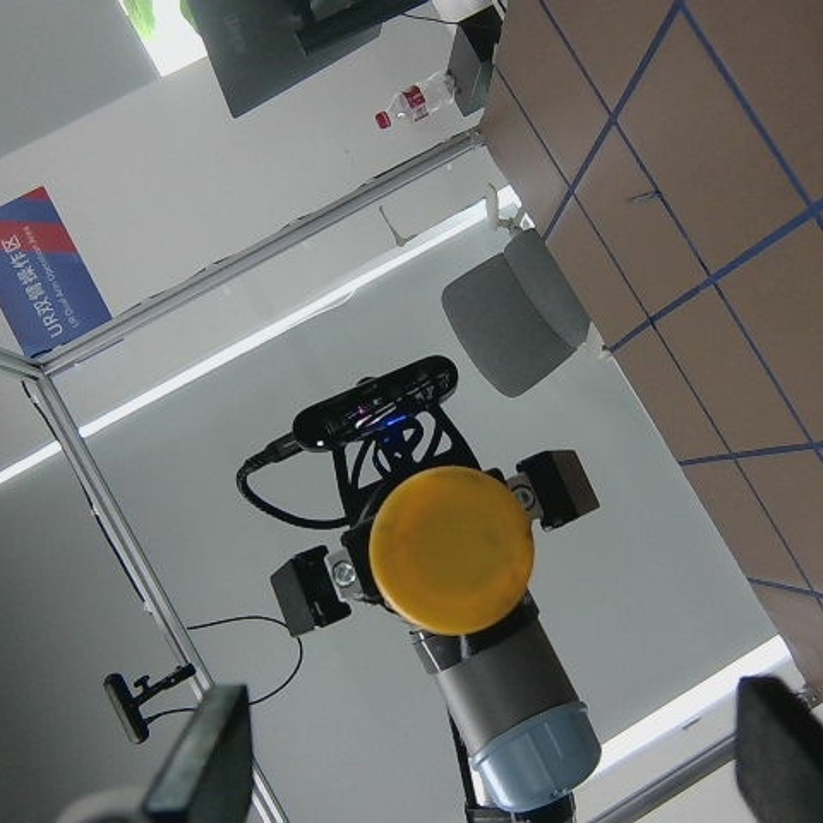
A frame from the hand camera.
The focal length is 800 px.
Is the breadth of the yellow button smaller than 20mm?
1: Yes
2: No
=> 2
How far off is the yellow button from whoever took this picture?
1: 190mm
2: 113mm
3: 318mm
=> 1
